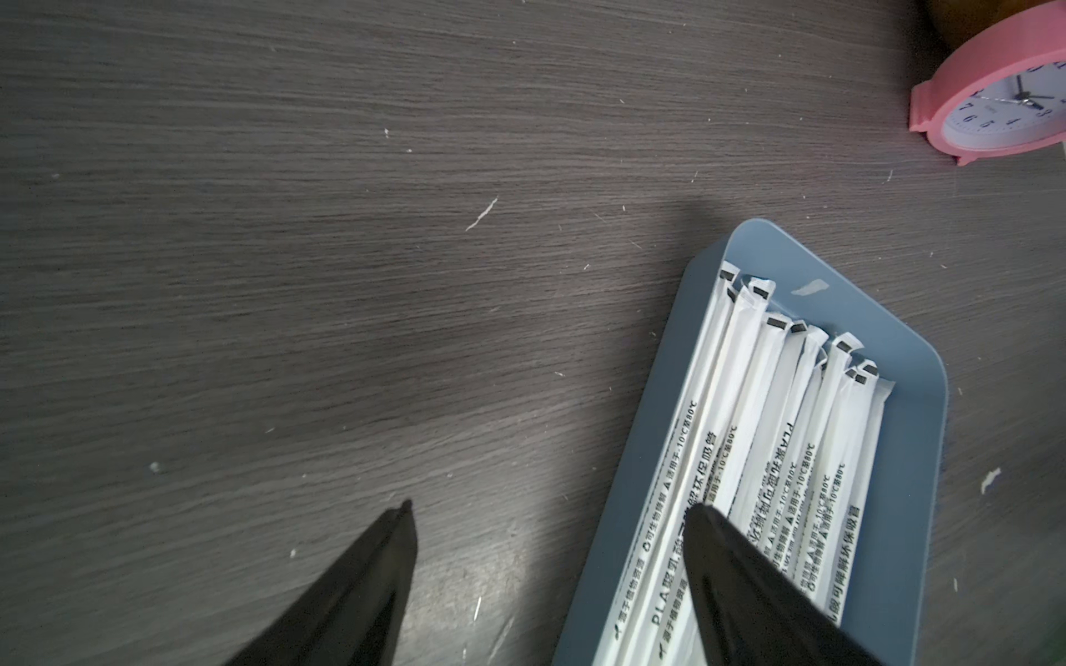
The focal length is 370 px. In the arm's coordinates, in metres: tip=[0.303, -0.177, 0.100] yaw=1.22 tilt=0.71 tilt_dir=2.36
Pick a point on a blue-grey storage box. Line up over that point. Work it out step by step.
Blue-grey storage box: pixel (883, 606)
Where the gripper would land: (479, 469)
Gap right in the picture ≈ 0.228 m
Gap up in the picture ≈ -0.081 m
Picture right, in the arm's axes = (cos(yaw), sin(yaw)) = (cos(1.22), sin(1.22)) = (0.344, 0.939)
Picture up, in the arm's axes = (-sin(yaw), cos(yaw)) = (-0.939, 0.344)
Move = gap right · picture right + gap up · picture up = 0.228 · (0.344, 0.939) + (-0.081) · (-0.939, 0.344) = (0.154, 0.186) m
Target = tip + move = (0.303, -0.177) + (0.154, 0.186) = (0.457, 0.009) m
Distance to move = √(0.154² + 0.186²) = 0.241 m
Lined up already (within 0.02 m)? 0.241 ≥ 0.02, so no
